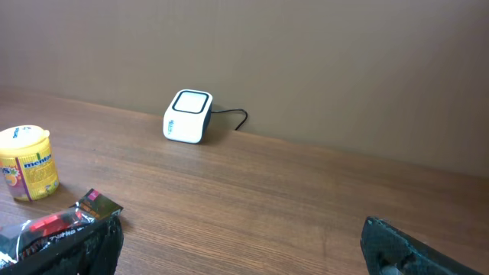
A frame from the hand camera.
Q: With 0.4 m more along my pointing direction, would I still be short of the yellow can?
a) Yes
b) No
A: b
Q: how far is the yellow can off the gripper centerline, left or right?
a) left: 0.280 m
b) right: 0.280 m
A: a
